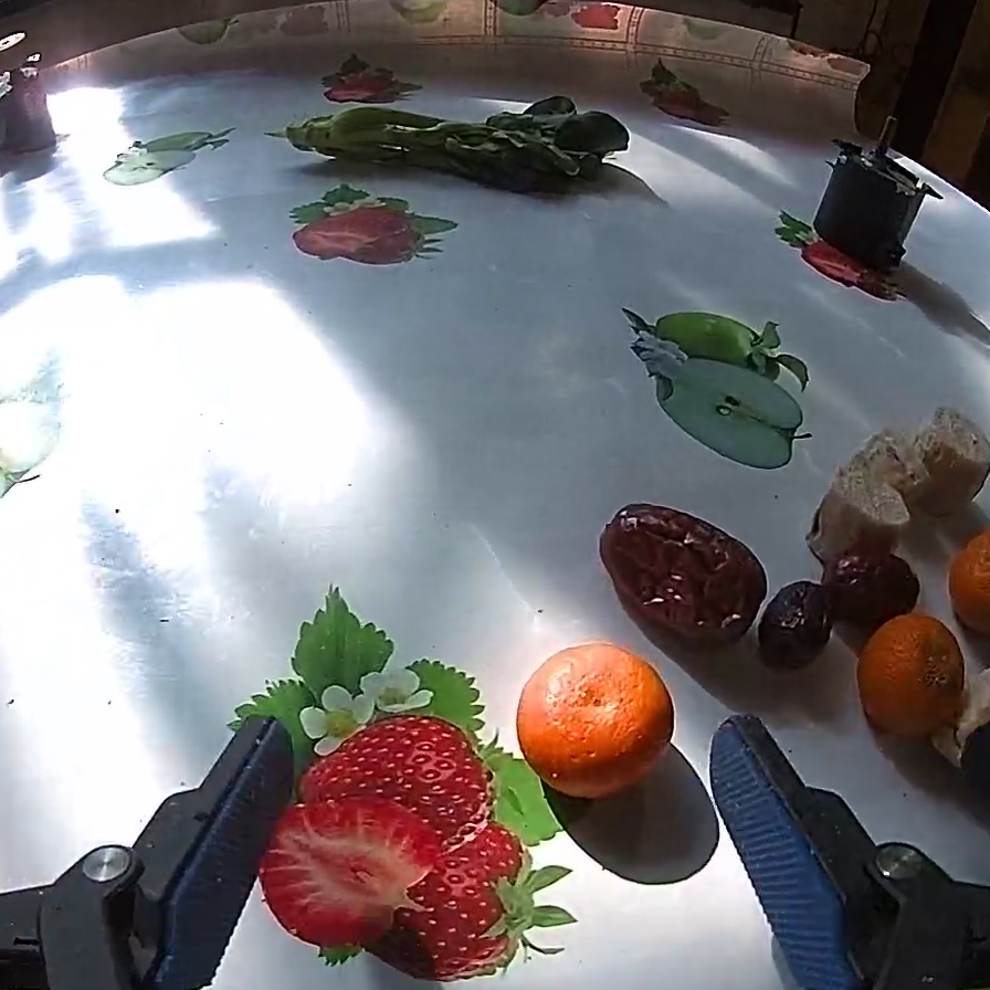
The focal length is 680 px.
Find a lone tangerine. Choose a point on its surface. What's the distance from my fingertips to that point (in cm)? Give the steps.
Where the fingertips would meet: pixel (501, 718), depth ≈ 13.1 cm
Lone tangerine: pixel (596, 718), depth ≈ 13.0 cm
Ahead = object depth - fingertip depth = 13.0 - 13.1 = -0.1 cm
Right of the fingertips ≈ 1.9 cm
Down from the fingertips ≈ 0.0 cm
Distance = √(ahead² + right² + down²) = √((-0.1)² + 1.9² + 0.0²) = 1.9 cm
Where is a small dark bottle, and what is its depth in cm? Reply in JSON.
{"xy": [16, 108], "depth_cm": 34.8}
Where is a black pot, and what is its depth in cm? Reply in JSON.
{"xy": [866, 213], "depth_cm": 31.8}
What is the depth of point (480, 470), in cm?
19.9
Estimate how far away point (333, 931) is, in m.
0.12
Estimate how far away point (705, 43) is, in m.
0.46
